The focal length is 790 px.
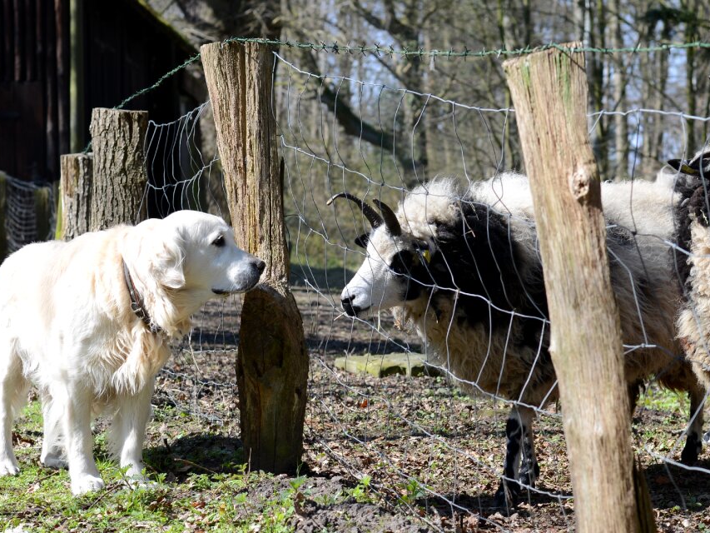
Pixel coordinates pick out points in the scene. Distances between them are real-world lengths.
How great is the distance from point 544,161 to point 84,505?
290cm

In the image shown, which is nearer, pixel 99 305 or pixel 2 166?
pixel 99 305

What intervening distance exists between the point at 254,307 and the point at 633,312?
2011 mm

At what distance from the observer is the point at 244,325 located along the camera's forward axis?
163 inches

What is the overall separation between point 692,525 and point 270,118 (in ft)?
9.59

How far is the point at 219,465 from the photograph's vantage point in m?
4.55

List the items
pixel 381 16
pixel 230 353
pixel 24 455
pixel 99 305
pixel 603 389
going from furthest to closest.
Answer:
pixel 381 16, pixel 230 353, pixel 24 455, pixel 99 305, pixel 603 389

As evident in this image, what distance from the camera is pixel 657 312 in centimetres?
437

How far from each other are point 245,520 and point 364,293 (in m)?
1.40

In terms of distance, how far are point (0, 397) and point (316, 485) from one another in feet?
6.97

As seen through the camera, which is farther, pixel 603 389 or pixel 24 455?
pixel 24 455

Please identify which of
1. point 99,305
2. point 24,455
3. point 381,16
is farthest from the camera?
point 381,16

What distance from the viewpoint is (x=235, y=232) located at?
429 centimetres

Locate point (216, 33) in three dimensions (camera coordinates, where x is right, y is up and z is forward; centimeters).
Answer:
(-288, 486, 1645)

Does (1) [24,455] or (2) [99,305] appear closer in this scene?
(2) [99,305]

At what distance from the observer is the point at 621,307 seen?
4.27 meters

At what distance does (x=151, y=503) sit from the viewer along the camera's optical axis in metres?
3.86

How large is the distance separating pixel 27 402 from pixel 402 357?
3842 millimetres

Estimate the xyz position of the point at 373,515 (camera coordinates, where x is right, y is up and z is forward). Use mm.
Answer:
(80, -1097, 3481)

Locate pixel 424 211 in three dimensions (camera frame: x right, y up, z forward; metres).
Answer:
(0.39, 0.31, 4.46)

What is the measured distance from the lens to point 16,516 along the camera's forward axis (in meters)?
3.80

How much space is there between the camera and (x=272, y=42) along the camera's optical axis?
3.95m

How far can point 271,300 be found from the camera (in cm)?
407
